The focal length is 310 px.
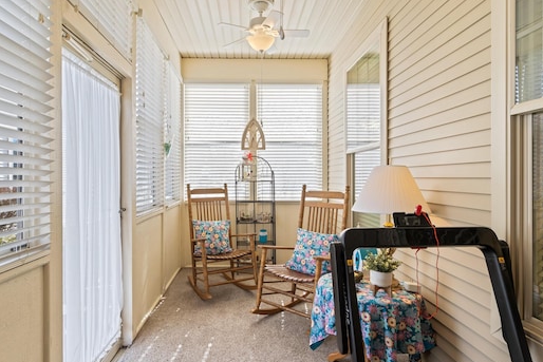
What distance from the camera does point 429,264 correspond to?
6.69ft

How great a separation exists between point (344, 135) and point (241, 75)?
5.83 ft

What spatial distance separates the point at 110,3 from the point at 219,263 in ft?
10.9

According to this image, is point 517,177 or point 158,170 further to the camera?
point 158,170

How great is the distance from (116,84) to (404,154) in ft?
7.22

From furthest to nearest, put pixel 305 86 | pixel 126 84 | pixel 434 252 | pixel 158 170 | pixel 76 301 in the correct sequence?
pixel 305 86 > pixel 158 170 > pixel 126 84 > pixel 434 252 > pixel 76 301

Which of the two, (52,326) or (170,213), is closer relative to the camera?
(52,326)

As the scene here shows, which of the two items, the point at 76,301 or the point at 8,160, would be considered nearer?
the point at 8,160

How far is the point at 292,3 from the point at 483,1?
1991 millimetres

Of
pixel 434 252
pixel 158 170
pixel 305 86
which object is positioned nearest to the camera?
pixel 434 252

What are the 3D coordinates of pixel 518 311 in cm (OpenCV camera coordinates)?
(98, 53, 130)

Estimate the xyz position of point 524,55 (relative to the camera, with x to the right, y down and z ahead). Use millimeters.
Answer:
(1043, -519, 1373)

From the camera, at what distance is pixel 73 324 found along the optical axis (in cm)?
156

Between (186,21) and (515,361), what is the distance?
3790 millimetres

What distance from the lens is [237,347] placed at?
7.71 feet

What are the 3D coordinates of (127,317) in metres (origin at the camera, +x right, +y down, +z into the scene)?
(-1.12, 1.06, 2.31)

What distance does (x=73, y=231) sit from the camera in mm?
1587

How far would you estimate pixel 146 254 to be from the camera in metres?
2.74

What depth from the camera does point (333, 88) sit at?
14.2 feet

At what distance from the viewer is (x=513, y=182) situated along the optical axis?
4.62 feet

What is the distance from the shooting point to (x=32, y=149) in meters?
1.18

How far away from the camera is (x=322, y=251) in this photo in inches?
112

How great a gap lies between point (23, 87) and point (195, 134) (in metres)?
3.37
